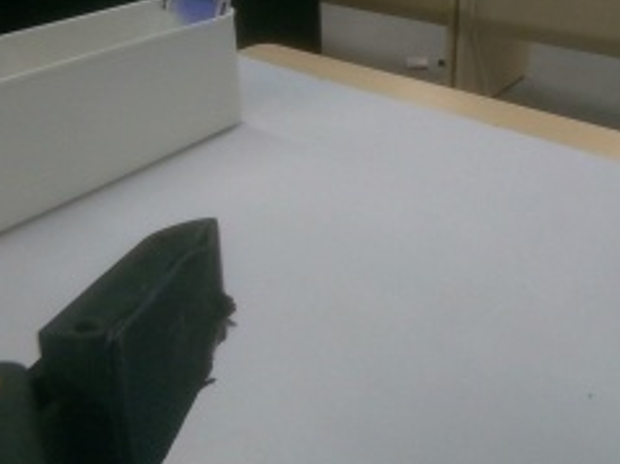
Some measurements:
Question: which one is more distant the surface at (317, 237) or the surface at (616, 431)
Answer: the surface at (317, 237)

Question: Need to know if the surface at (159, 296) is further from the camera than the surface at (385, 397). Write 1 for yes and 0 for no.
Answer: 0

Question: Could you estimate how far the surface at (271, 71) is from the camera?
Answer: 597 mm

